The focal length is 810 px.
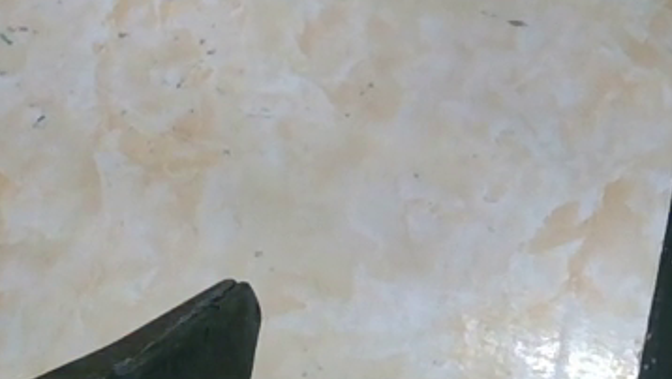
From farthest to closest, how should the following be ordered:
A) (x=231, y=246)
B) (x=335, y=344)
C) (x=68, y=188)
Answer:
(x=68, y=188) → (x=231, y=246) → (x=335, y=344)

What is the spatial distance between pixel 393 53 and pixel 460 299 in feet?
0.403

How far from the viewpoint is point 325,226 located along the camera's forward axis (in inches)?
13.33

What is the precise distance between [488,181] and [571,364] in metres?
0.085

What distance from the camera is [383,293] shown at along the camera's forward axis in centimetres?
32.1

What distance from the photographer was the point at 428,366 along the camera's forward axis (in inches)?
12.00

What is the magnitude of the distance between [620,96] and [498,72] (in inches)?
2.21

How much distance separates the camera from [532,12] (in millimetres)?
376

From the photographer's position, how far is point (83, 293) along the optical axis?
339 mm

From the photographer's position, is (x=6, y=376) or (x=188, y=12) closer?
(x=6, y=376)

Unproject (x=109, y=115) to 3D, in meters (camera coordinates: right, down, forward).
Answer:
(-0.096, -0.032, 0.378)

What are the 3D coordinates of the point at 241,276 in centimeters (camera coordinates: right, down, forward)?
(-3.6, 3.5, 33.3)

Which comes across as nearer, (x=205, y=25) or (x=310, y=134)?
(x=310, y=134)

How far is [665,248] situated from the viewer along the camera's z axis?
1.035 feet

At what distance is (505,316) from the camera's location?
0.310 m

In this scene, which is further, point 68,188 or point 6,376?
point 68,188

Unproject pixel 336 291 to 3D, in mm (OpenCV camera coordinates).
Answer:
(1, 40, 324)

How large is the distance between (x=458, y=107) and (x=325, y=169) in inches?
2.54

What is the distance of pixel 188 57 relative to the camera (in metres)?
0.388

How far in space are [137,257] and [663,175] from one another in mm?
219

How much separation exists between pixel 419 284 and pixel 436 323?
18mm

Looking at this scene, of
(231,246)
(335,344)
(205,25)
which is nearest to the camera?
(335,344)

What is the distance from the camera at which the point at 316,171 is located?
351 mm
